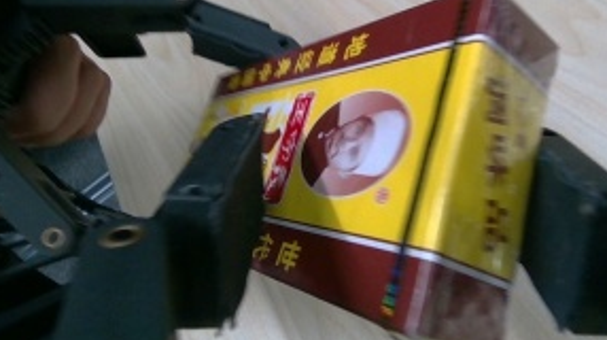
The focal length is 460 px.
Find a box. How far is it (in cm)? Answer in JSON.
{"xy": [402, 105], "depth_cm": 8.0}
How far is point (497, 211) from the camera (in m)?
0.08
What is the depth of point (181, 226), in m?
0.07
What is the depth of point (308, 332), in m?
0.19
